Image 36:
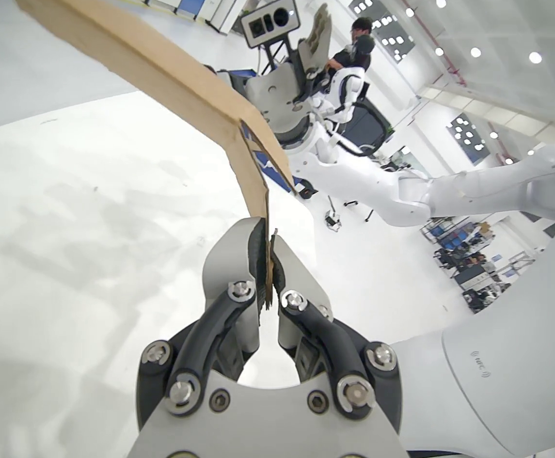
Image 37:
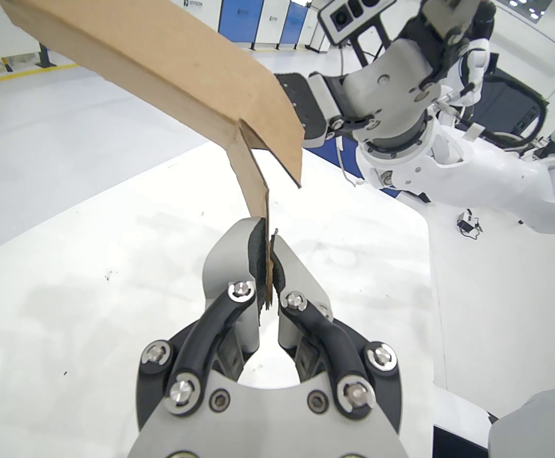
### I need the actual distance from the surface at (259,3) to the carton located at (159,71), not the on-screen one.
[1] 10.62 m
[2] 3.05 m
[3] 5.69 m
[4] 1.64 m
3

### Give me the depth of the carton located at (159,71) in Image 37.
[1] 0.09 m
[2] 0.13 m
1

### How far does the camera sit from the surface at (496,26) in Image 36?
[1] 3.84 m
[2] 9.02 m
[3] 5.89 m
1

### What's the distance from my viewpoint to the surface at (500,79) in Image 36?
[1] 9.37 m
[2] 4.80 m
2

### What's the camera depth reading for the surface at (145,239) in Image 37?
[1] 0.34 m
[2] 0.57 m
1

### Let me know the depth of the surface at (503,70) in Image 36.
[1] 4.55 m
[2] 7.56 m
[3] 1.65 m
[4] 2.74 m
1

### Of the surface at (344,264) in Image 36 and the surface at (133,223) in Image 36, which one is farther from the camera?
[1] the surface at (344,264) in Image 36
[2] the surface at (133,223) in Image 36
1

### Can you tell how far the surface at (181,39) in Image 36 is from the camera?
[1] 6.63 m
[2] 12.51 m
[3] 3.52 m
3

